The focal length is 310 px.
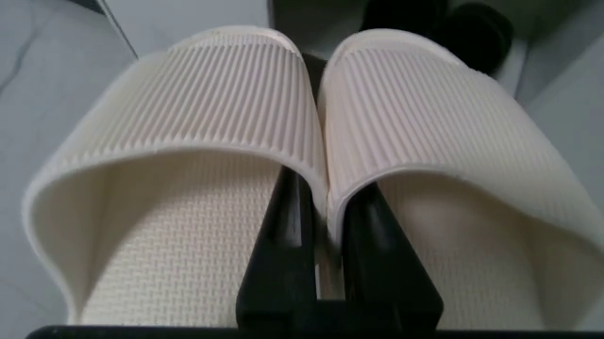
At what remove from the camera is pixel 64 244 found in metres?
0.17

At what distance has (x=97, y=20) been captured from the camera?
767 mm

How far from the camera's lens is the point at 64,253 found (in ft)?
0.52

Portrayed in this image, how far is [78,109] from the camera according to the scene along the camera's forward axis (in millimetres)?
838

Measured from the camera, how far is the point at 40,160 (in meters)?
0.76

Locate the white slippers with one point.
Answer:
(311, 141)
